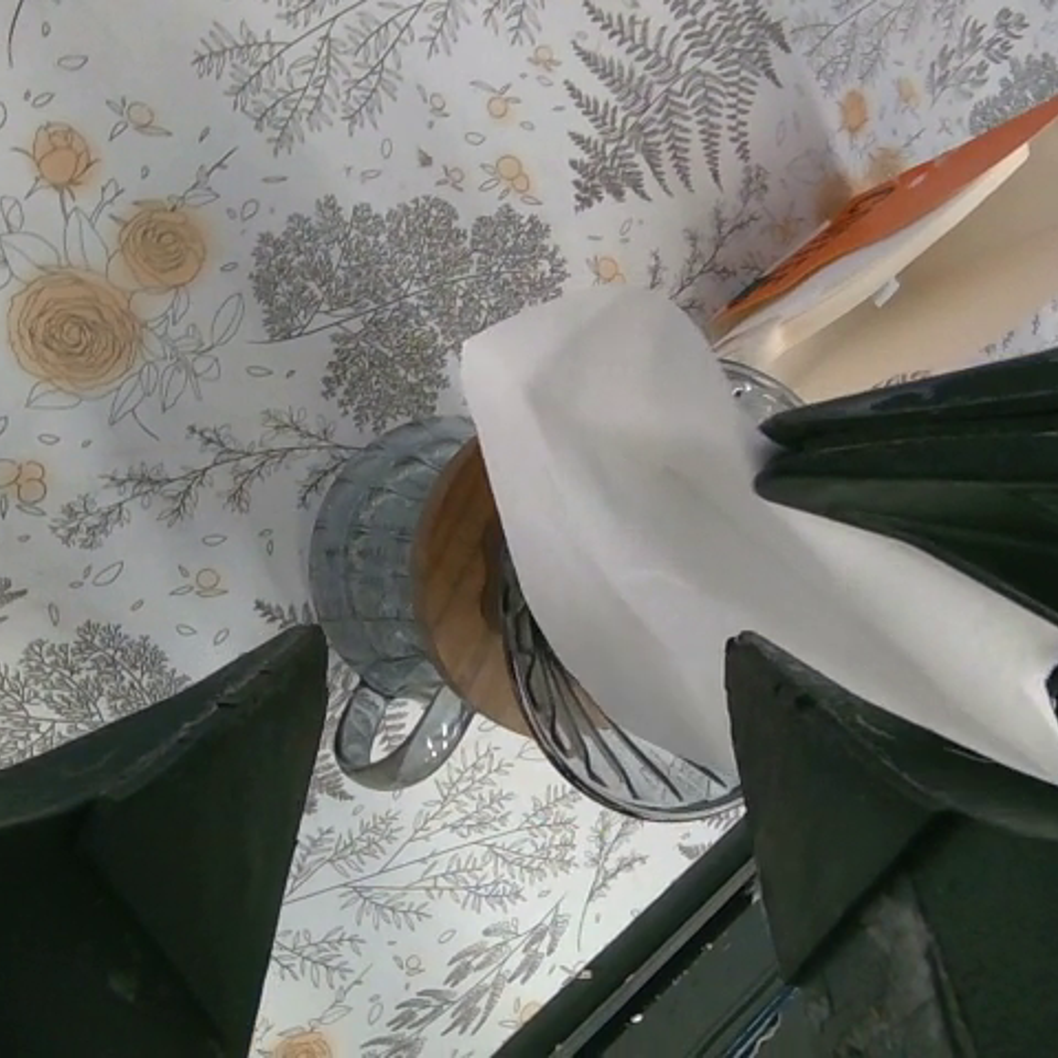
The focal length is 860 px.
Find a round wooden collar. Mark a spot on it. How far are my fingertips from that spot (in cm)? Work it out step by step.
Where the fingertips would meet: pixel (521, 648), depth ~ 14.9 cm
Round wooden collar: pixel (457, 545), depth ~ 23.6 cm
Ahead = object depth - fingertip depth = 23.6 - 14.9 = 8.7 cm
Right of the fingertips ~ -1.9 cm
Down from the fingertips ~ -1.7 cm
Total distance = sqrt(ahead**2 + right**2 + down**2) = sqrt(8.7**2 + (-1.9)**2 + (-1.7)**2) = 9.1 cm
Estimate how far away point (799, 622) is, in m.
0.146
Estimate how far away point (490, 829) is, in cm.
36.5
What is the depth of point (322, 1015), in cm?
33.4
